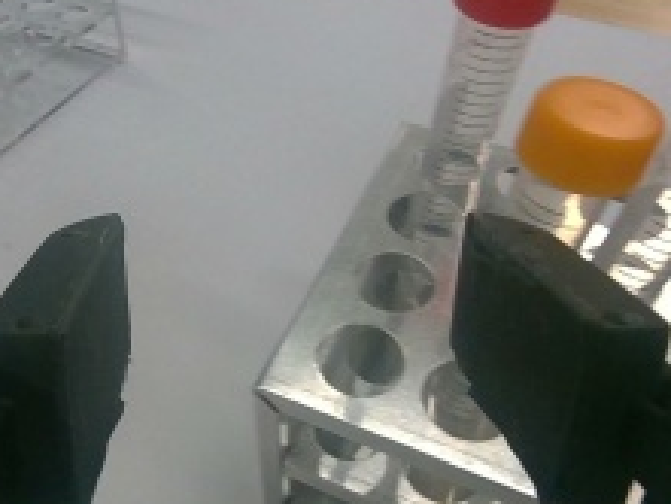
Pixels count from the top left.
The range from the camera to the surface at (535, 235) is 102 millimetres.
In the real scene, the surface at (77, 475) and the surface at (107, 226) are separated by 37 millimetres, point to point.
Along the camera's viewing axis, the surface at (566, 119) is 113 millimetres out.
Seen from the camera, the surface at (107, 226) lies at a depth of 95 millimetres.
